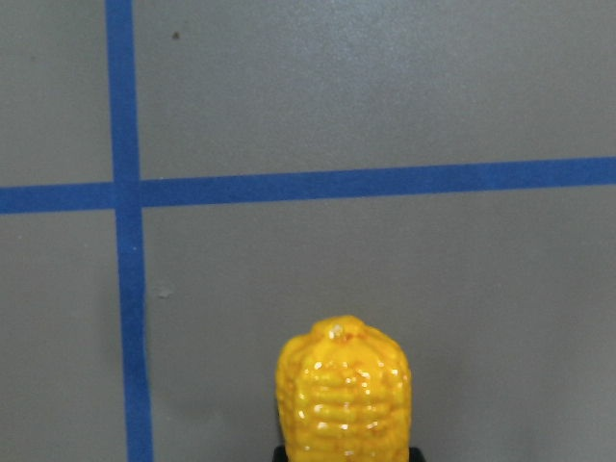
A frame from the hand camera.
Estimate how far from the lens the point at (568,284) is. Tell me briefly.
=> About 162 millimetres.
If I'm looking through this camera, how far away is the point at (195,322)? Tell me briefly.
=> Around 165 millimetres.
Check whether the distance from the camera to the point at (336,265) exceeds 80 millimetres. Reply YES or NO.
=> YES
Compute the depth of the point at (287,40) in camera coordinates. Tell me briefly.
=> Depth: 162 millimetres.
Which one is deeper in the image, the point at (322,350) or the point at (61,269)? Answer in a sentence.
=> The point at (61,269) is farther.
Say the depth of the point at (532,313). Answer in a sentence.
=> Its depth is about 163 millimetres.
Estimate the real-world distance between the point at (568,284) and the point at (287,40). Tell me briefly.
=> approx 136 millimetres
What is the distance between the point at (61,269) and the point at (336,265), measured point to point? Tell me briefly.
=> ~103 millimetres
